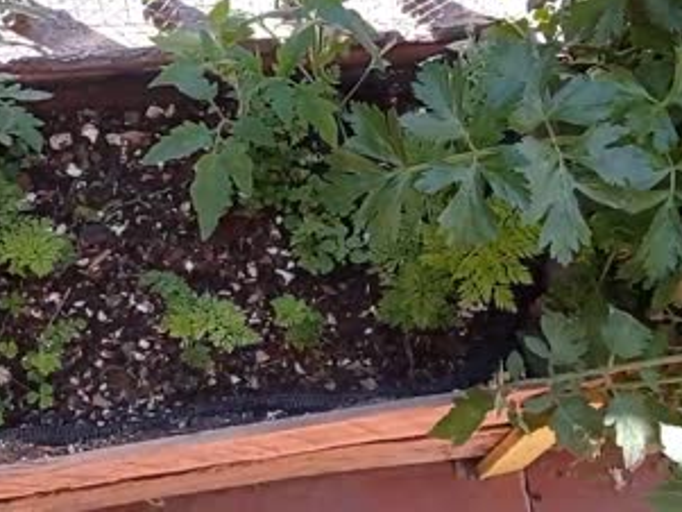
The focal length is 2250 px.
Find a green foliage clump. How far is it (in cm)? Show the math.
Location: (200, 320)
Opposite edges: (143, 277), (241, 347)
Size in pixels = sqrt((241 - 143)**2 + (347 - 277)**2) = 120 px
True size ~ 10.4 cm
Depth = focal length * true size / size in pixels = 2250 * 10.4 / 120 = 195.0 cm
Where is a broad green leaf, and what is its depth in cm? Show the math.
Location: (553, 200)
Opposite edges: (529, 137), (572, 259)
Size in pixels = sqrt((572 - 529)**2 + (259 - 137)**2) = 129 px
True size ~ 9.6 cm
Depth = focal length * true size / size in pixels = 2250 * 9.6 / 129 = 167.4 cm
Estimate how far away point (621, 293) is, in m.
1.910
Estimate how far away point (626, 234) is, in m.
1.815
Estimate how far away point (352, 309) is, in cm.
199.5
